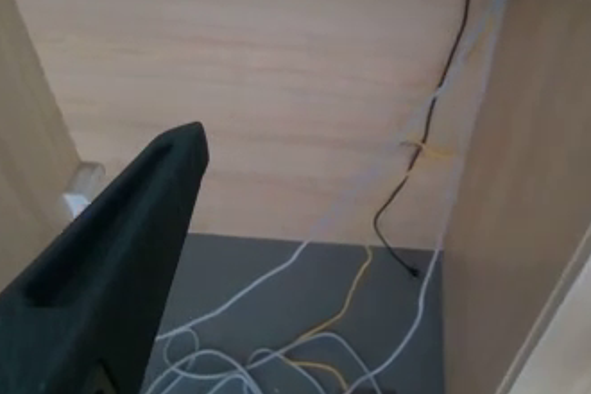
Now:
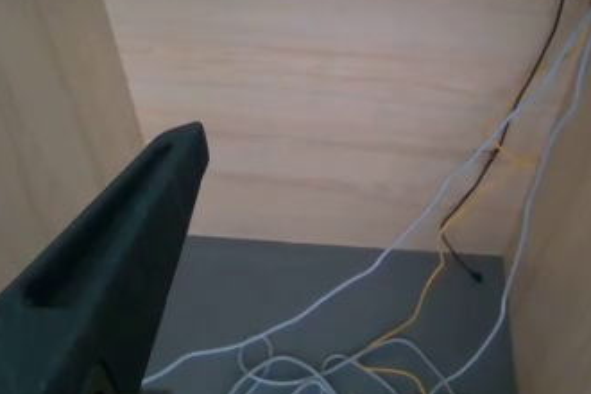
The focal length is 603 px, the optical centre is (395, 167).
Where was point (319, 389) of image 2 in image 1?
[242, 383]
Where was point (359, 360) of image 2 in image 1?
[285, 354]
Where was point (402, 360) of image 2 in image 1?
[328, 355]
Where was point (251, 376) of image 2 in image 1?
[174, 370]
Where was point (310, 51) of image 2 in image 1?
[222, 40]
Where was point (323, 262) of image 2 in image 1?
[257, 255]
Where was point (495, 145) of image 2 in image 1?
[418, 138]
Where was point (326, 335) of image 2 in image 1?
[255, 329]
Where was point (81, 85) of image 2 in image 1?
out of view
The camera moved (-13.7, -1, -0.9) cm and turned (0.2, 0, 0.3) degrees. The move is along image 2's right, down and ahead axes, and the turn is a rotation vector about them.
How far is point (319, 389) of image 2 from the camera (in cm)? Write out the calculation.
In image 1: (242, 383)
Lens distortion: small
Corrected for the turn = (242, 383) rotated by (-0.2, 0, -0.3) degrees = (243, 386)
Shift in x = 243 - 319 = -76 px
Pixels from centre = 243 - 395 = -152 px
Depth = (focal length * move right - pixels from centre * move ahead) / shift = (603 * (-13.7) - (-152) * (-0.9)) / (-76) = (-8261.1 - 136.8) / (-76) = -8397.9 / (-76) = 110.5 cm
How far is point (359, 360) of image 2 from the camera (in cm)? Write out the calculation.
In image 1: (285, 354)
Lens distortion: small
Corrected for the turn = (285, 354) rotated by (-0.2, 0, -0.3) degrees = (286, 357)
Shift in x = 286 - 359 = -73 px
Pixels from centre = 286 - 395 = -109 px
Depth = (focal length * move right - pixels from centre * move ahead) / shift = (603 * (-13.7) - (-109) * (-0.9)) / (-73) = (-8261.1 - 98.1) / (-73) = -8359.2 / (-73) = 114.5 cm
